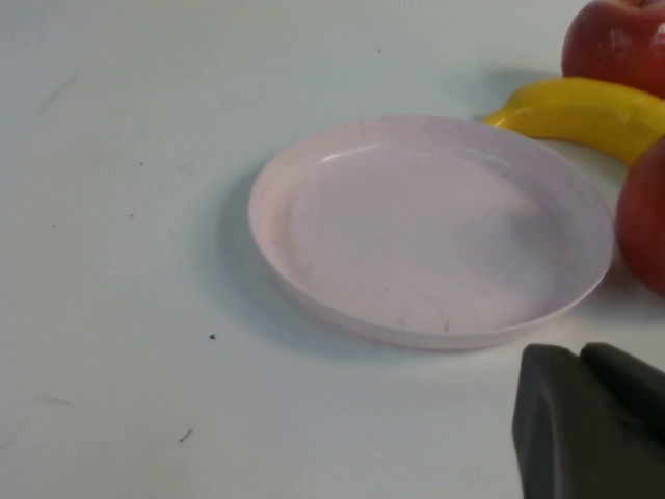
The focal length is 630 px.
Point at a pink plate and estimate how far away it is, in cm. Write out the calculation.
Pixel: (431, 230)
Edges: (247, 213), (613, 251)
Size in pixels = sqrt((613 - 247)^2 + (251 - 213)^2) = 368 px
Real size: about 18.0 cm
Distance = focal length * real size / size in pixels = 630 * 18.0 / 368 = 30.8 cm
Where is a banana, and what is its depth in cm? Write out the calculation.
Pixel: (587, 109)
Edges: (569, 141), (587, 79)
Size in pixels = sqrt((587 - 569)^2 + (141 - 79)^2) = 65 px
Real size: about 3.8 cm
Distance = focal length * real size / size in pixels = 630 * 3.8 / 65 = 36.8 cm
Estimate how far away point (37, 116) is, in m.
0.416
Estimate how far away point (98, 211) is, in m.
0.344
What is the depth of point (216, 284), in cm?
30.6
